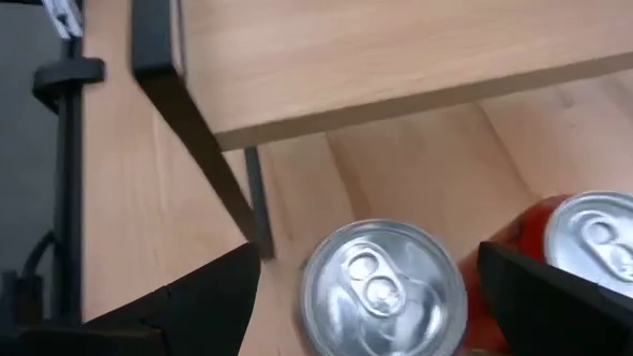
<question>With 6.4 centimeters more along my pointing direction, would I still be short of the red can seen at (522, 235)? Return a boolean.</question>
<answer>false</answer>
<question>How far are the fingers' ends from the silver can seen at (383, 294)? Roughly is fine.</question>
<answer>2 centimeters</answer>
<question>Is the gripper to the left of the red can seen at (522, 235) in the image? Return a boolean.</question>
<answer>true</answer>
